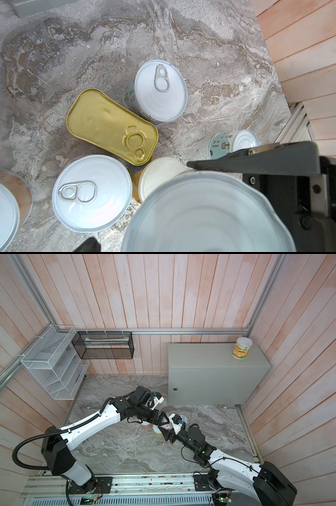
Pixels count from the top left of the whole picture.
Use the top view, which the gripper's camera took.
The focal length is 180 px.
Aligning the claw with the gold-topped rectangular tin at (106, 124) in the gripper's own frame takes 8.7 cm to the left and 1.6 cm up.
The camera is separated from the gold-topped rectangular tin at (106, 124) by 20.3 cm.
